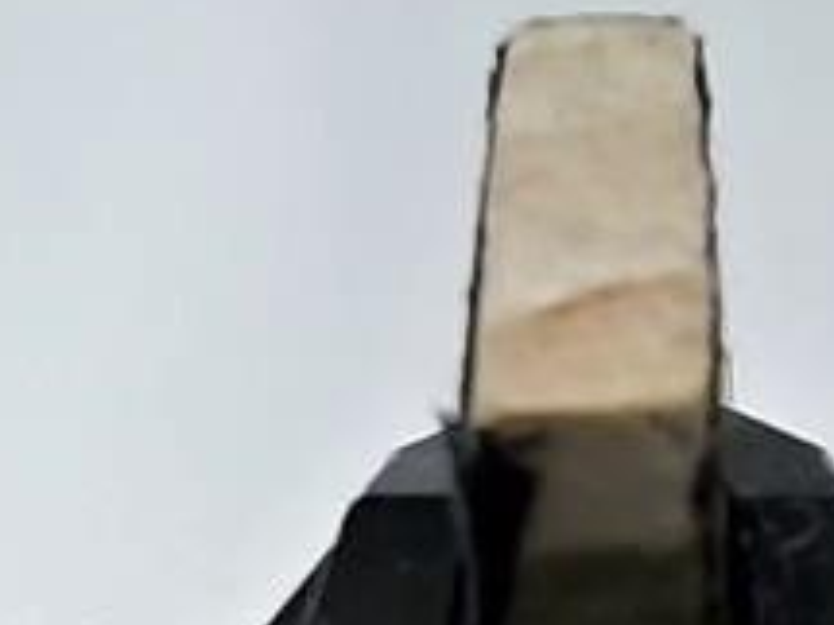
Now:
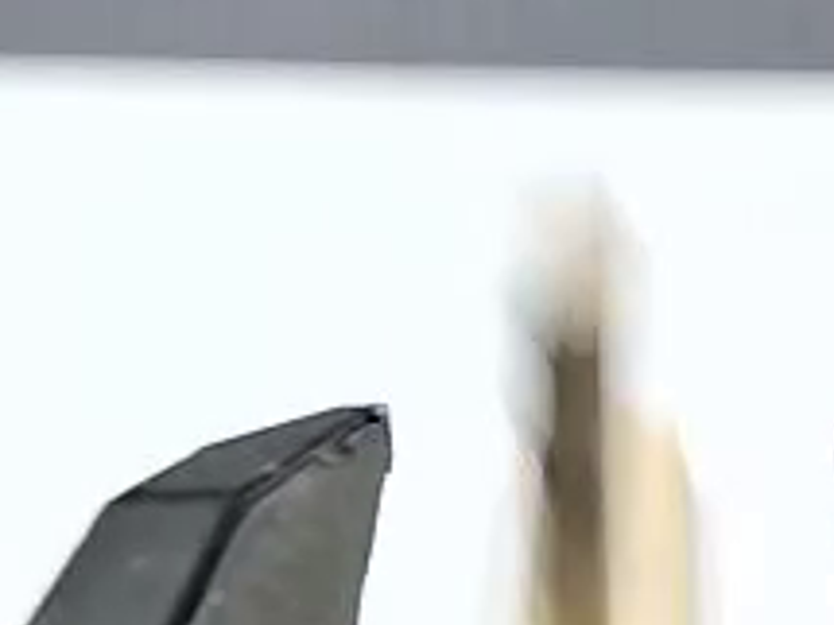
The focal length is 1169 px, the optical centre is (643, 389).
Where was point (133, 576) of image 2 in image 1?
on the gripper
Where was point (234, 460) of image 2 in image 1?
on the gripper
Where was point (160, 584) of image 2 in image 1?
on the gripper
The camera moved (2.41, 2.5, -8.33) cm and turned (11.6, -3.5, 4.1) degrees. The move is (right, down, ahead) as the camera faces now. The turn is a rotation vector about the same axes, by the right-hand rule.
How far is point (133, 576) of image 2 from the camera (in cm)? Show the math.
Match in image 1: it moves with the camera, so can't triangulate
Estimated depth ≈ 6.8 cm
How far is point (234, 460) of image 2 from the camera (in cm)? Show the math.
Match in image 1: it moves with the camera, so can't triangulate
Estimated depth ≈ 8.2 cm
